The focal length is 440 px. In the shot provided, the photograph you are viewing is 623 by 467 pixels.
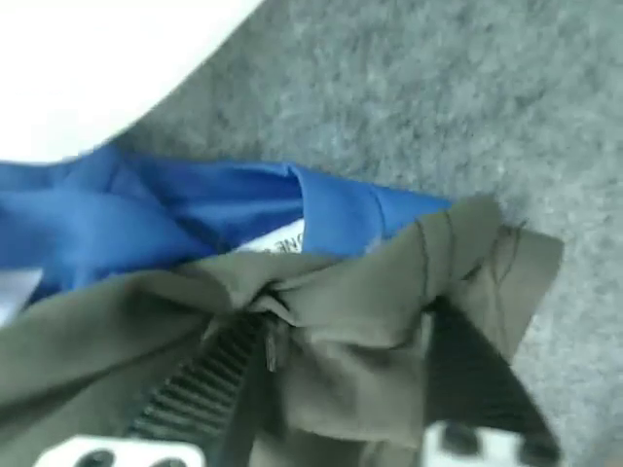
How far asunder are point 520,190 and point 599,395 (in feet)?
0.310

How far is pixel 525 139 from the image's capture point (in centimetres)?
11.5

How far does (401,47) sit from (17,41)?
76 millimetres

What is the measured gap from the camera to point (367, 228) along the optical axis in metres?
0.102

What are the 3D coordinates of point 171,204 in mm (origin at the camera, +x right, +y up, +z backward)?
(-34, 7, -107)

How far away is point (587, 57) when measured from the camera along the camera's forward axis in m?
0.107

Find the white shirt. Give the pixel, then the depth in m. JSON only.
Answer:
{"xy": [88, 69], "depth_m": 0.074}

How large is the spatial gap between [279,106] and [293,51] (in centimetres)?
1.3

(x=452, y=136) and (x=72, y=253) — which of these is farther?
(x=452, y=136)

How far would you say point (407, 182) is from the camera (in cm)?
11.7

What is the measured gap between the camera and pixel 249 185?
110mm

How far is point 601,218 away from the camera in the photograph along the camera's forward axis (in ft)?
0.419

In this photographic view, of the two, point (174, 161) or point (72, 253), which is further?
point (174, 161)

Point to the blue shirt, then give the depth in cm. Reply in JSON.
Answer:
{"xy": [146, 214], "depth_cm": 9.5}

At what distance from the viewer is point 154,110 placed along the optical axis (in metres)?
0.104

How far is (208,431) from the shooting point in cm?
8.2

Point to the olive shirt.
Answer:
(117, 331)

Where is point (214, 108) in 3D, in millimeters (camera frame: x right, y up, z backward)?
(-23, 30, -104)

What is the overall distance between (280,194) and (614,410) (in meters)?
0.154
